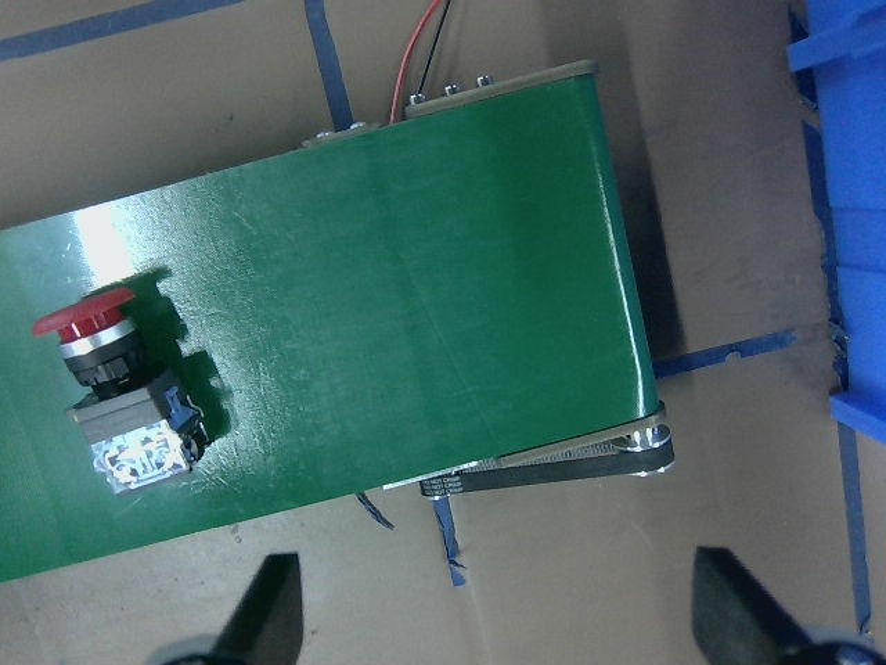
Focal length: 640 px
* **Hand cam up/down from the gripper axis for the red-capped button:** up
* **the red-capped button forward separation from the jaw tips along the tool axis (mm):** 98
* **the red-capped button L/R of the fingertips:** left
